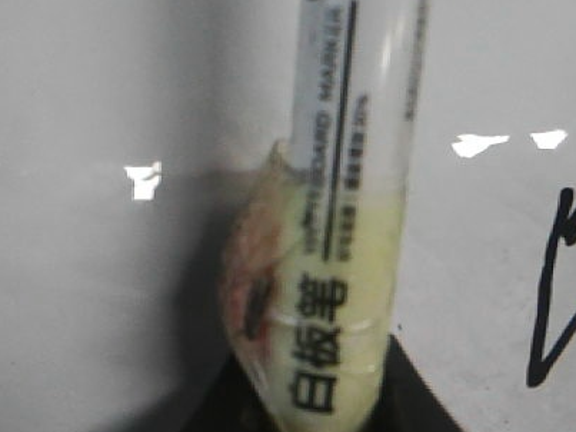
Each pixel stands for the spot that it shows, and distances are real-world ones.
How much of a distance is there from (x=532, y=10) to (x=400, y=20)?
6.7cm

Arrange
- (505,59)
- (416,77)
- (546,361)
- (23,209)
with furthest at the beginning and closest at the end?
(546,361) > (505,59) > (23,209) > (416,77)

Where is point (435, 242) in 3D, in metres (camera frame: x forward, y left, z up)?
(0.133, -0.028, -0.005)

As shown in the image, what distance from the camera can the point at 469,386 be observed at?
5.64 inches

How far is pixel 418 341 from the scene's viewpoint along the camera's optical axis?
0.444ft

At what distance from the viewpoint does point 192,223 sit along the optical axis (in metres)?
0.113

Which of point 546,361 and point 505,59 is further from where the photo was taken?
point 546,361

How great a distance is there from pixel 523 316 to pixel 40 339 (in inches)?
3.70

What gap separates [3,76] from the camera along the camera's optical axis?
0.098 m

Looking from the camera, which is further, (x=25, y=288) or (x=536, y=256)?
(x=536, y=256)

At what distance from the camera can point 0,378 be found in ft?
0.347

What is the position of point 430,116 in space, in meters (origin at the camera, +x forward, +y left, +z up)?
(0.127, -0.026, 0.018)

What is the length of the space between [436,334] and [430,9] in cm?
6.1

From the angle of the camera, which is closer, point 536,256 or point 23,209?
point 23,209

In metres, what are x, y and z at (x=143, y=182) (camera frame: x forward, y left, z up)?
(0.108, 0.022, 0.005)

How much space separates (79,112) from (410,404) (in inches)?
2.40

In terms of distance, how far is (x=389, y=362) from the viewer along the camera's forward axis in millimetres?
100

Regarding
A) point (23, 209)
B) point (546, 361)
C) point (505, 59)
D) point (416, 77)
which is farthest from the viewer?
point (546, 361)

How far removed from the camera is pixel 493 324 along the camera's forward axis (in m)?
0.143

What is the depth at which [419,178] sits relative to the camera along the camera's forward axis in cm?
12.8

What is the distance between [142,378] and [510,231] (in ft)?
0.249

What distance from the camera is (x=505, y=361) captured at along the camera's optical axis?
0.146 m

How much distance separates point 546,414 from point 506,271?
0.119 feet
